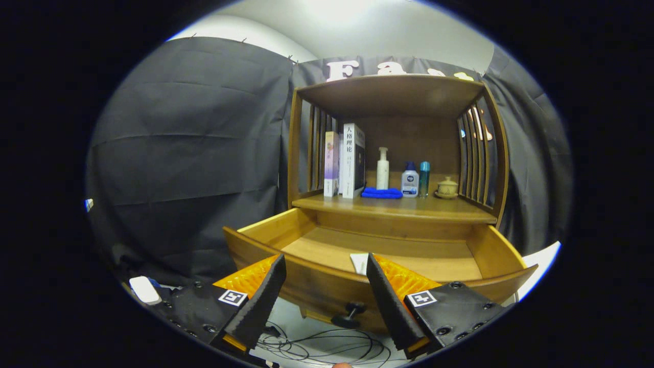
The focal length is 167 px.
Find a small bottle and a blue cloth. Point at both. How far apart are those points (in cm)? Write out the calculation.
Small bottle: at (409, 180), depth ≈ 52.0 cm
Blue cloth: at (381, 193), depth ≈ 51.6 cm
Offset across the image ≈ 11.3 cm
Depth offset = 52.0 - 51.6 = 0.4 cm
Total distance = √(offset across the image² + depth offset²) = √(11.3² + 0.4²) = 11.3 cm
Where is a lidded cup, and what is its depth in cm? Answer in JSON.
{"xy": [447, 188], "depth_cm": 47.0}
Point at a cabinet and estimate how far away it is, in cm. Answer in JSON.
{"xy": [393, 97], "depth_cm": 43.3}
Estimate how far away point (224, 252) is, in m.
0.774
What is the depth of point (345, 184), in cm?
51.6
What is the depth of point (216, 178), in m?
0.728
